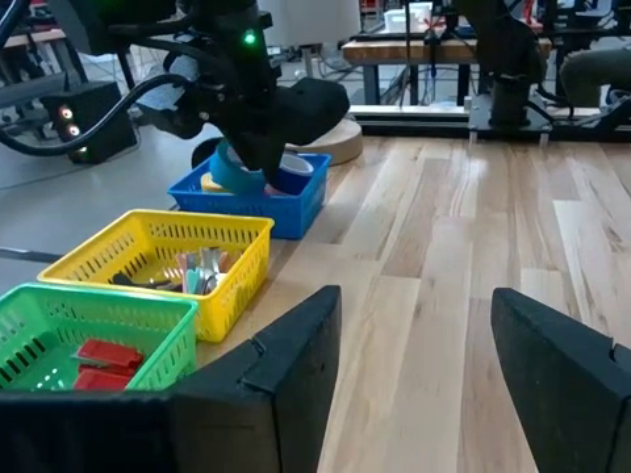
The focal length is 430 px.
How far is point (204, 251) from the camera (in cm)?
37.9
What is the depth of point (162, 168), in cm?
277.5
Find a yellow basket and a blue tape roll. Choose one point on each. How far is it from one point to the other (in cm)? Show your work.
Yellow basket: pixel (136, 247), depth ~ 40.8 cm
Blue tape roll: pixel (243, 181), depth ~ 44.1 cm
Difference across the image ~ 11.6 cm
Depth difference = 44.1 - 40.8 = 3.3 cm
Total distance = sqrt(difference across the image**2 + depth difference**2) = sqrt(11.6**2 + 3.3**2) = 12.1 cm
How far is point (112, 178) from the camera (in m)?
2.69
